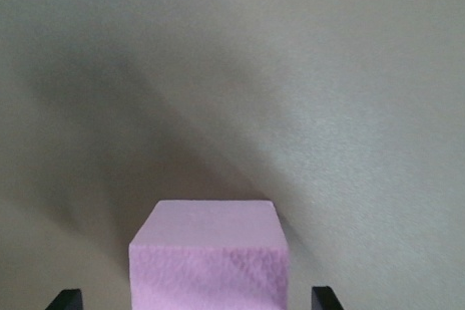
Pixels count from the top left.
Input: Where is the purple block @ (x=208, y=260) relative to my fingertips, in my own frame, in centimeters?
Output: Right 0.5cm; up 2.5cm; back 2.6cm
